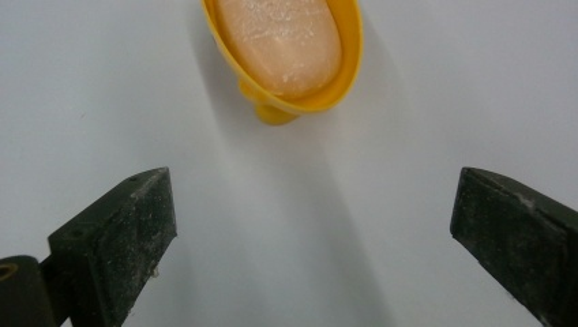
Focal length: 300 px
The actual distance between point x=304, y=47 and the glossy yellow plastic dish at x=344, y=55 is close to 2.1 centimetres.
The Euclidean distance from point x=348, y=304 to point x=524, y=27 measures 22.1 centimetres.
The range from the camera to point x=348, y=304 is 15.3 centimetres.
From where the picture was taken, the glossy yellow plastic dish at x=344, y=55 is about 14.5 centimetres away.
